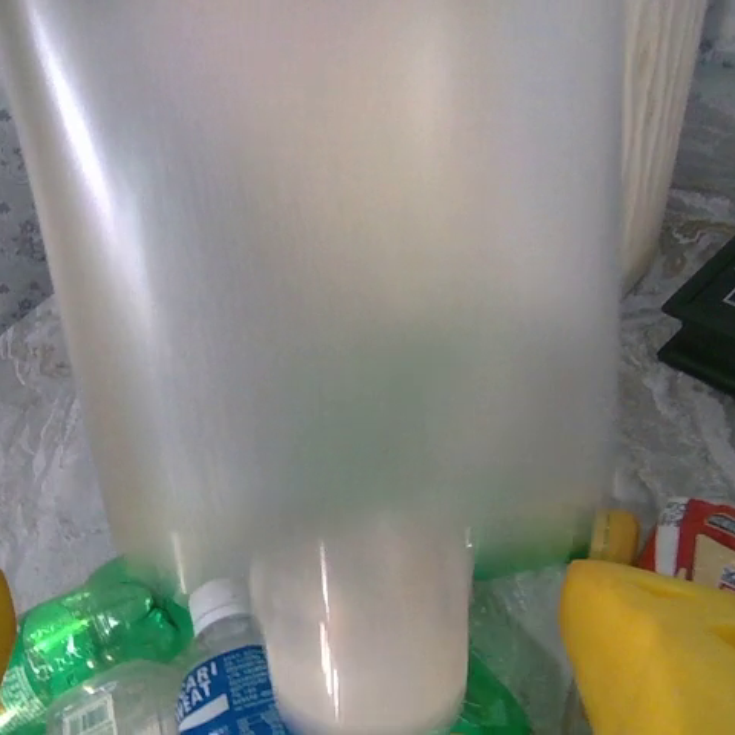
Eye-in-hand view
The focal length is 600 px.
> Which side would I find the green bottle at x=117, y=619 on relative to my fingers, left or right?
left
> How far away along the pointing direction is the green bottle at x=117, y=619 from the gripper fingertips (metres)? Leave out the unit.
0.142
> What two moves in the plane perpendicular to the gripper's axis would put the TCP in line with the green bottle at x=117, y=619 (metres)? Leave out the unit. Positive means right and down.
(-0.081, 0.163)
